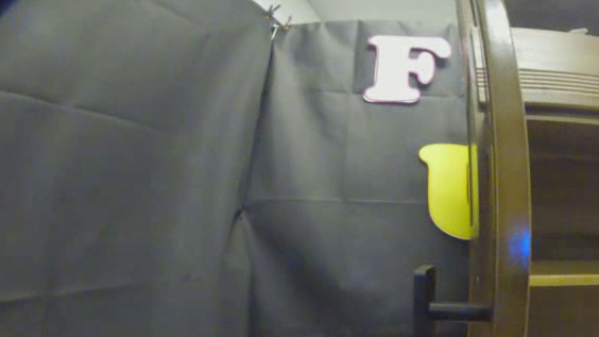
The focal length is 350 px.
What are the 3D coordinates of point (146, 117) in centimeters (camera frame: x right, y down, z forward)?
(-38.3, -16.2, 77.8)

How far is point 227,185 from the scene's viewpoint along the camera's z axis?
3.154 ft

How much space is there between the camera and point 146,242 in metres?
0.697

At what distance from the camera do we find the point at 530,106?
0.363m

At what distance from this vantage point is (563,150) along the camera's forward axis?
0.506 metres

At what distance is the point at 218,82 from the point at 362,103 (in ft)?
1.561

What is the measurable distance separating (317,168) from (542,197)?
0.654 metres

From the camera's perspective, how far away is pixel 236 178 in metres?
0.997

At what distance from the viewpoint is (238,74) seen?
1.101 metres

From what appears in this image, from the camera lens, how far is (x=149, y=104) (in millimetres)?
791

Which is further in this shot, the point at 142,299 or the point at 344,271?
the point at 344,271

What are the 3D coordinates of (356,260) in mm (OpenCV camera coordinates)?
(160, 301, 933)

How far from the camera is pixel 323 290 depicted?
925 mm

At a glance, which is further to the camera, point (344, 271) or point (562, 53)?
point (344, 271)

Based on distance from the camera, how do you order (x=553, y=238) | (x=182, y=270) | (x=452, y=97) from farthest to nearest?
1. (x=452, y=97)
2. (x=182, y=270)
3. (x=553, y=238)

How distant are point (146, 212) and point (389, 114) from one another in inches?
30.92

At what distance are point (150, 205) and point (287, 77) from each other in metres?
0.708

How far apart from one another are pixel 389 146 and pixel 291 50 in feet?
1.963

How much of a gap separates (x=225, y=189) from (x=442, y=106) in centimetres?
72.4

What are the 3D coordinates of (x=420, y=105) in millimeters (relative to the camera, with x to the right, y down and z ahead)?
(374, -246, 1055)

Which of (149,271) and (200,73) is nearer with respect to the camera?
(149,271)

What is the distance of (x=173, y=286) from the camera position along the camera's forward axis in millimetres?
716

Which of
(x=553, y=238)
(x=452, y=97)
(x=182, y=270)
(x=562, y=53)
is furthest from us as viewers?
(x=452, y=97)
